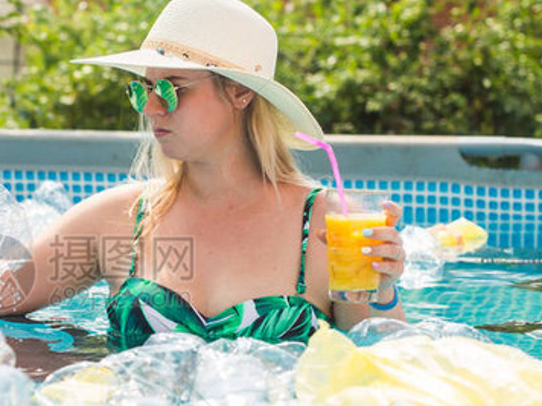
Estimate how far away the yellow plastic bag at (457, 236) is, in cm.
546.9
